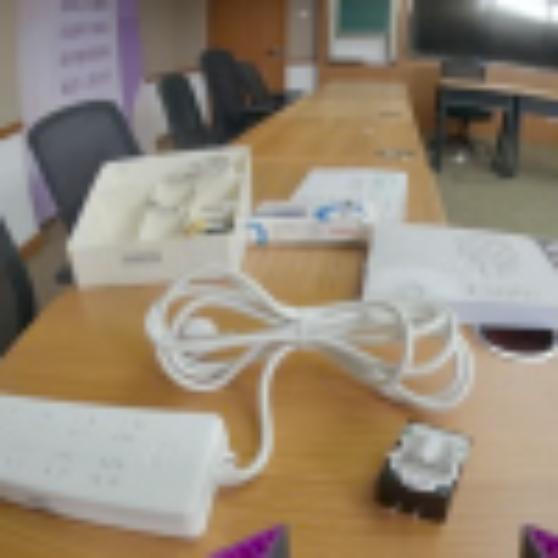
measured depth of the white power strip @ <92, 454> = 11 inches
measured distance point <47, 432> to the white power strip @ <92, 454> = 2 inches
point <555, 471> to point <404, 281> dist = 9 inches
